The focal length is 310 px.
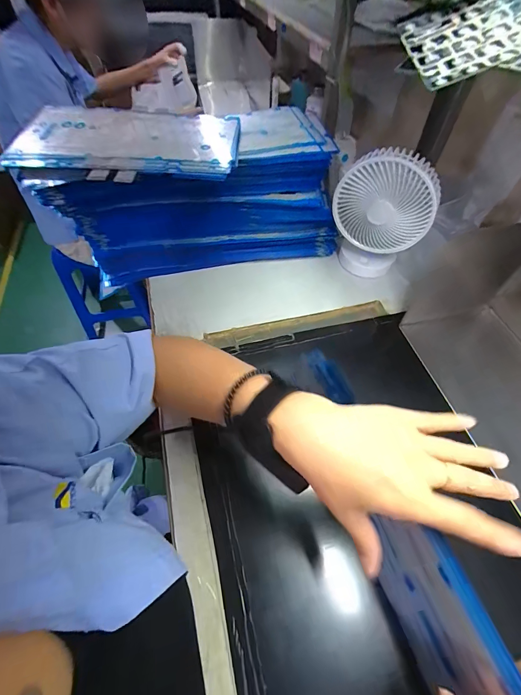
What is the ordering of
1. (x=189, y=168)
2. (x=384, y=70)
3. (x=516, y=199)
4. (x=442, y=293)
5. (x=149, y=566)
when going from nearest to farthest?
1. (x=149, y=566)
2. (x=189, y=168)
3. (x=442, y=293)
4. (x=516, y=199)
5. (x=384, y=70)

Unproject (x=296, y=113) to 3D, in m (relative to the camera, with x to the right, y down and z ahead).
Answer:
(0.058, -0.380, 0.507)

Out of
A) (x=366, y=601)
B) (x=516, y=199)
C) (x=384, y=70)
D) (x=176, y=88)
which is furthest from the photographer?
(x=176, y=88)

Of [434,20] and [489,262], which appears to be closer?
[434,20]

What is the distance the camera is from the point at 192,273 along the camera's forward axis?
570 mm

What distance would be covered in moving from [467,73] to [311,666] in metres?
0.478

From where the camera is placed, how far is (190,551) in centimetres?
32.5

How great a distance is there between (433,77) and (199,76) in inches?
43.93

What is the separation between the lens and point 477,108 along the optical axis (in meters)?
0.566

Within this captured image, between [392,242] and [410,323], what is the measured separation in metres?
0.132

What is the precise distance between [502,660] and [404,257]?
0.518 meters

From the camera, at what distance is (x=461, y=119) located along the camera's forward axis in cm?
59.1

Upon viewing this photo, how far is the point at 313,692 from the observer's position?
0.874 ft

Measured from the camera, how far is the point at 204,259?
1.823 ft

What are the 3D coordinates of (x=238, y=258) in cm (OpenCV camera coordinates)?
(-3.9, -16.3, 56.8)

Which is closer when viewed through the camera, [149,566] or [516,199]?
[149,566]

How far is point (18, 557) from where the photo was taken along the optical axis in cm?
16.1

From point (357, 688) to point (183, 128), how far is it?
0.681m

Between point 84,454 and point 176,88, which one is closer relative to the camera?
point 84,454

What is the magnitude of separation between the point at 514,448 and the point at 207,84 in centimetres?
136.9

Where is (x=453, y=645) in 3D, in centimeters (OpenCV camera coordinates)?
(14.2, 21.9, 22.9)

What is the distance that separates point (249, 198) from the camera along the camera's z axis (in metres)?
0.498

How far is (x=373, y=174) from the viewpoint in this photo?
17.14 inches
